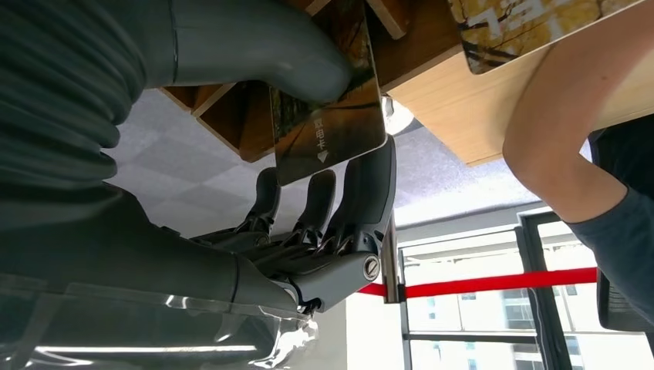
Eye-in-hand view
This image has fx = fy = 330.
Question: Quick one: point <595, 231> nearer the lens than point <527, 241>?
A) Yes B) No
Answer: A

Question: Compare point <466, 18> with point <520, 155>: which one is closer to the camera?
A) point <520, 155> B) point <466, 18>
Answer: B

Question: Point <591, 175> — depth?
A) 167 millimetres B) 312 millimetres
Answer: B

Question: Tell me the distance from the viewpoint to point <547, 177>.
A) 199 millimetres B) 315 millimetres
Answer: B

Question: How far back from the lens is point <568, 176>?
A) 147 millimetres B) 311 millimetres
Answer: B

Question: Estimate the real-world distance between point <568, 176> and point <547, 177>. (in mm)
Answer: 17 millimetres

